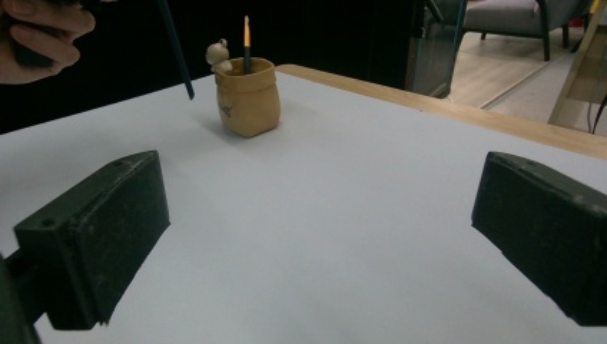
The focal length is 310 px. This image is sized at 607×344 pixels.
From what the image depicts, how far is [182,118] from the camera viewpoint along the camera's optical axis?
44.8cm

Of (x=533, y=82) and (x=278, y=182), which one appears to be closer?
(x=278, y=182)

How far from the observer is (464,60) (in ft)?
9.303

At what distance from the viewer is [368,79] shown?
4.977ft

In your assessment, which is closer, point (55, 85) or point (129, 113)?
point (129, 113)

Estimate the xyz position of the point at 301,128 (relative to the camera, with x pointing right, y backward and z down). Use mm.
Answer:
(-2, -393, -55)

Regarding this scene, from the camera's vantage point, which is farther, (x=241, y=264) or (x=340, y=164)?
(x=340, y=164)

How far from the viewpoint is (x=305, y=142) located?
1.187 feet

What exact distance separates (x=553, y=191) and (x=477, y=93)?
8.156 feet

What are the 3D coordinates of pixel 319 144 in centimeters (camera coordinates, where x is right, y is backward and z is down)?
(2.0, -35.7, -3.2)

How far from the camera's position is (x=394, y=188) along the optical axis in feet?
0.919

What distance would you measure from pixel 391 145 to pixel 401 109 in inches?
3.97

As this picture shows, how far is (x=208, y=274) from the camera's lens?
0.217 m

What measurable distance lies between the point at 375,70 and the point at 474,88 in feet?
4.022

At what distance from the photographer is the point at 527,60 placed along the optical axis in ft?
8.839

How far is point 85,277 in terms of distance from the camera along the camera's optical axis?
59mm

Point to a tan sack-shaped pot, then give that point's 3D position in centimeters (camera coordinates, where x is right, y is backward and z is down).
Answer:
(246, 98), at (-6.3, -35.2, -8.3)

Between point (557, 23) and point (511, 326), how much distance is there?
141.01 inches
